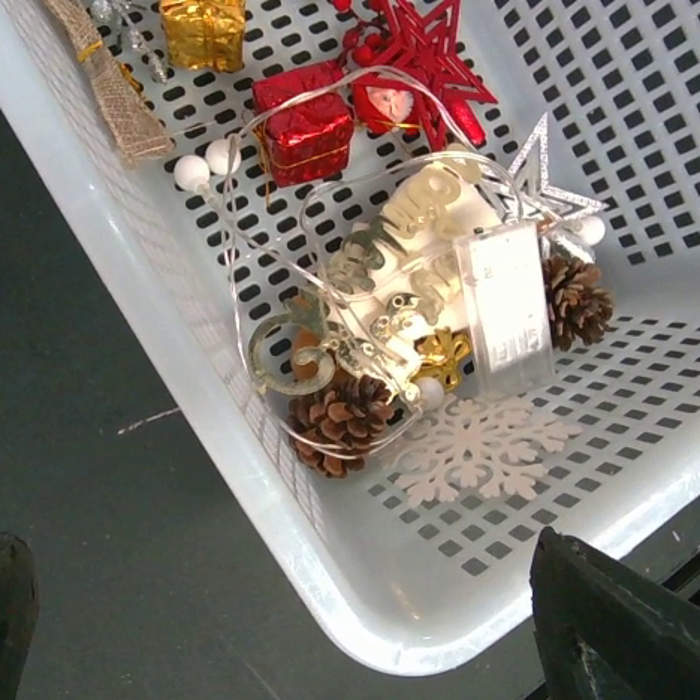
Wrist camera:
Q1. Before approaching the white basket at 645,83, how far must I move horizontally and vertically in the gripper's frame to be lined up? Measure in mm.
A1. Right 156 mm; up 72 mm

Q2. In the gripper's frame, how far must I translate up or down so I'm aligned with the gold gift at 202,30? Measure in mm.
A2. Up 91 mm

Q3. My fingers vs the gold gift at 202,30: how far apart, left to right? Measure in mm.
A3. Left 36 mm

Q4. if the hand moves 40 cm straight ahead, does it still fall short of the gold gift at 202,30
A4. No

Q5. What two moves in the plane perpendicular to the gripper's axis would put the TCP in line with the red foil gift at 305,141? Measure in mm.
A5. Right 6 mm; up 50 mm

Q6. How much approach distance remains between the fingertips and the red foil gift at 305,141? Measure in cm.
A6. 18 cm

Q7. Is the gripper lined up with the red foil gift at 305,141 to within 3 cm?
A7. No

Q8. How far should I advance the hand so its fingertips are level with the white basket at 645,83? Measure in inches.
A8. 8 in

